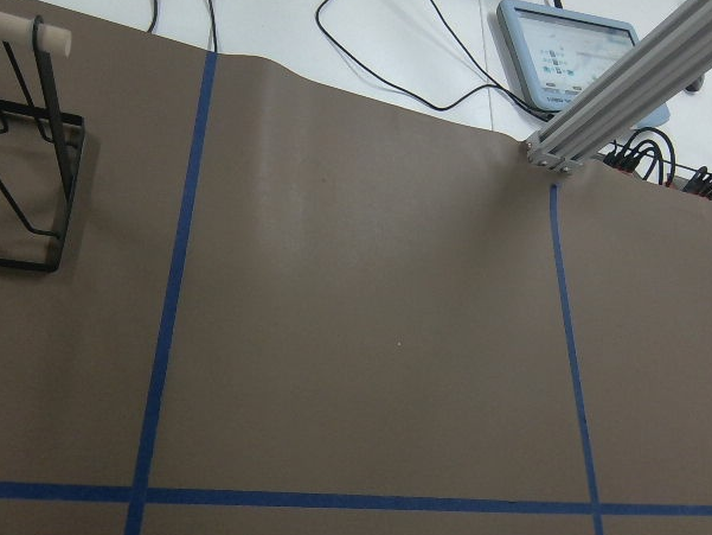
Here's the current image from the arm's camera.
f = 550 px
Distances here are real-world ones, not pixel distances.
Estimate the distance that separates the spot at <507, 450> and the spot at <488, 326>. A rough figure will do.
About 12 centimeters, straight-line.

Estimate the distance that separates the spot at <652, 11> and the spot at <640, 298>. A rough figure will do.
About 78 centimeters, straight-line.

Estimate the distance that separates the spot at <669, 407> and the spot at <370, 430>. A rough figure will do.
About 35 centimeters, straight-line.

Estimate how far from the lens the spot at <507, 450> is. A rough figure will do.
It's 50 centimeters away.

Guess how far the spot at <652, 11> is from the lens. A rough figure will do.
About 112 centimeters.

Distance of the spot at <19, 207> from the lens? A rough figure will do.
I'd estimate 41 centimeters.

